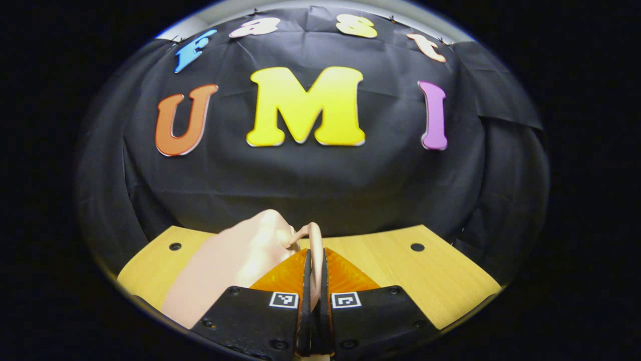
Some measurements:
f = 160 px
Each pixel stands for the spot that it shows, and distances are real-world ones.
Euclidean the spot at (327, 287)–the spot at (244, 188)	0.429 m.
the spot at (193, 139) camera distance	0.383 m.
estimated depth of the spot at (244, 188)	0.434 m.
